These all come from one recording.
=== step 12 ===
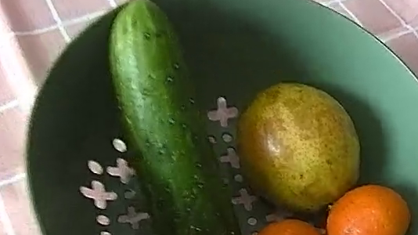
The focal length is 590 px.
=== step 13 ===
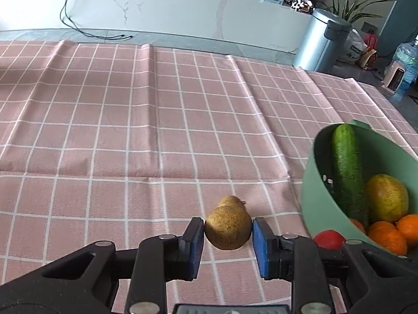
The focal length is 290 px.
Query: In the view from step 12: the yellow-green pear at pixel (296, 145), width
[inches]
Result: 2.3 inches.
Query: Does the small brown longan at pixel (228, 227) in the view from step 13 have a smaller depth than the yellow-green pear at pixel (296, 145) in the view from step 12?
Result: Yes.
